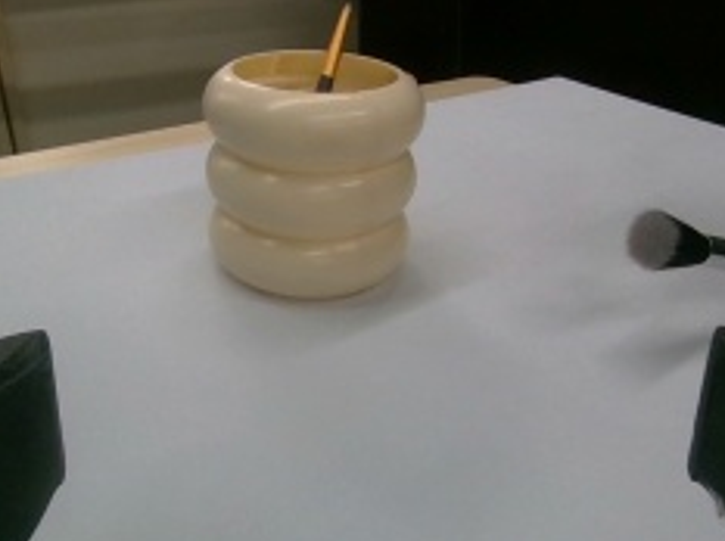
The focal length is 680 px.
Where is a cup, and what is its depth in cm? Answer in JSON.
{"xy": [315, 172], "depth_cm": 29.0}
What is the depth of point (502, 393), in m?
0.28
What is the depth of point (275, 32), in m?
1.80
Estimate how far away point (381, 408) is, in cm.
26.5
